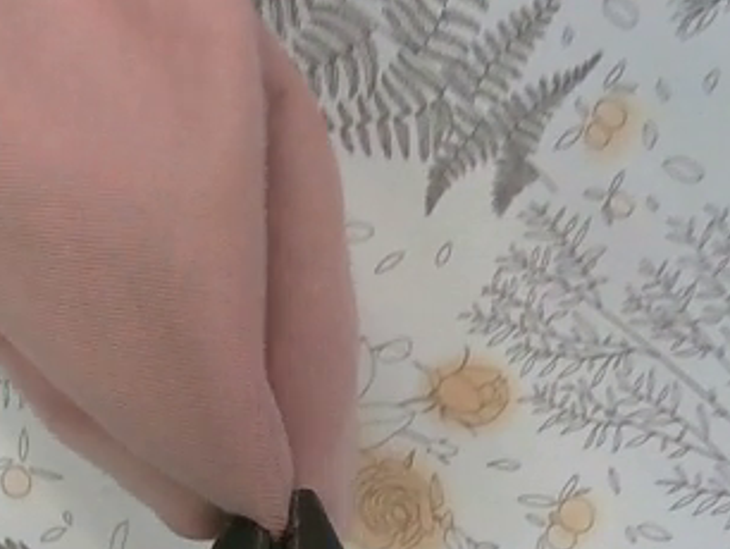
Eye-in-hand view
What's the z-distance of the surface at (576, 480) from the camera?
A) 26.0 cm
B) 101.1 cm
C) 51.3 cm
A)
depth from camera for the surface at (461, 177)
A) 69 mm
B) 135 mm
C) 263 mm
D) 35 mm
C)
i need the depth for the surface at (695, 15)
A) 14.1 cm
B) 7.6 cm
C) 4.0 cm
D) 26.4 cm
D)
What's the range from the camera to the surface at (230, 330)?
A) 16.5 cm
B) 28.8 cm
A)
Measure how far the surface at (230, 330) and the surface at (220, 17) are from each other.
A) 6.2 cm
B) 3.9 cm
A)
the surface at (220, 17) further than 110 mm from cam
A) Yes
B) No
A)
